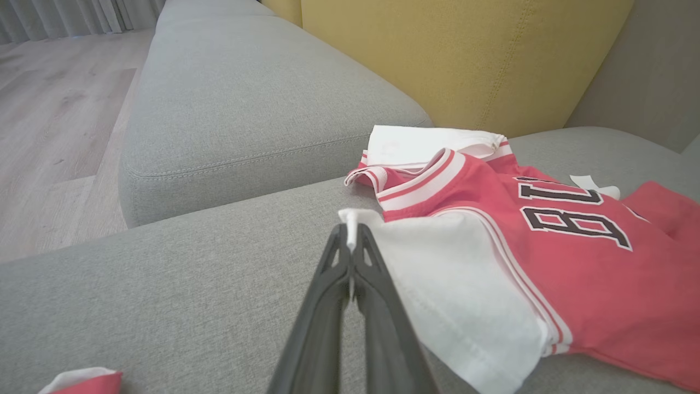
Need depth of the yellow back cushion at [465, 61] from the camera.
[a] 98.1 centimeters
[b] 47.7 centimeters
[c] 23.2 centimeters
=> [b] 47.7 centimeters
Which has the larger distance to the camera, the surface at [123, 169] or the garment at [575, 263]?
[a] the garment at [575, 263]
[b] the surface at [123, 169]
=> [b] the surface at [123, 169]
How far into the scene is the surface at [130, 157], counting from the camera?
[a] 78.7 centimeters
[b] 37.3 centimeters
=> [b] 37.3 centimeters
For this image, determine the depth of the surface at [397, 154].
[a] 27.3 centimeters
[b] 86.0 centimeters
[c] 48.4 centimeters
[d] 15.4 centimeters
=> [a] 27.3 centimeters
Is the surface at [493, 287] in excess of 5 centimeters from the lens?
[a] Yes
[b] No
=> [a] Yes
